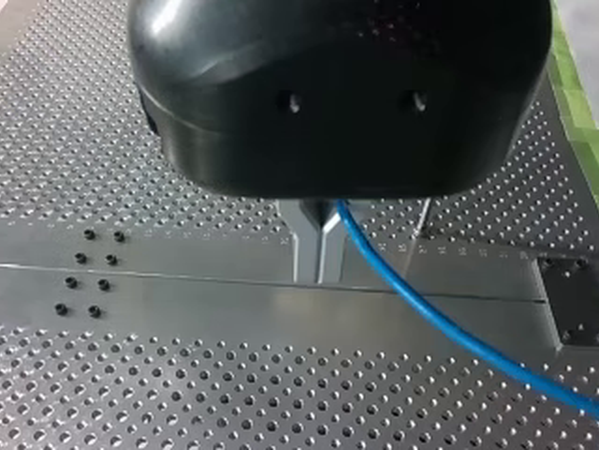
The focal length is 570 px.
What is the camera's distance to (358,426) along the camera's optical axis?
0.45 meters

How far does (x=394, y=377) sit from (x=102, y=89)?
1.705ft

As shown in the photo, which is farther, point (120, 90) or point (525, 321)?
point (120, 90)

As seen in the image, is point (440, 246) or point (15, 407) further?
point (440, 246)

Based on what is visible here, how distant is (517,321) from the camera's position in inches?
20.77

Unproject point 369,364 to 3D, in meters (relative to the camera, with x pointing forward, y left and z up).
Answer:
(0.492, -0.061, -0.121)

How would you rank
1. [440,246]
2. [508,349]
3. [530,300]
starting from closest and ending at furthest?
[508,349]
[530,300]
[440,246]

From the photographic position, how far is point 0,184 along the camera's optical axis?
0.61m

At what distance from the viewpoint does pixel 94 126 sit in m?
0.69

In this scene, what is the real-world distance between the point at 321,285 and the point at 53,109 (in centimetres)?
41.7

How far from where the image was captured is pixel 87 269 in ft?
1.77

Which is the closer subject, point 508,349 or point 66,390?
point 66,390

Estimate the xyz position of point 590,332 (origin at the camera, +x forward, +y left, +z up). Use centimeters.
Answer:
(51.8, -26.0, -9.6)

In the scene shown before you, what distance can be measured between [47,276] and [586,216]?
1.822ft

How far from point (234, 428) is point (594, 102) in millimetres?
625

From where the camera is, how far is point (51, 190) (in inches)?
24.02

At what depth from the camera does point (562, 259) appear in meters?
0.57

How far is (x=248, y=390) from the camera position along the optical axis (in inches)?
18.35

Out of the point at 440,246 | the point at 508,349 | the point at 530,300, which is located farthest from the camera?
the point at 440,246

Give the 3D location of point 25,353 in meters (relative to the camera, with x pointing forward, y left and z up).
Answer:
(0.478, 0.235, -0.110)

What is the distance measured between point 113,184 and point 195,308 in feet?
0.63

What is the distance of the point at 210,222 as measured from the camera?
591mm

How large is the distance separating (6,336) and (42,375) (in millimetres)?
55
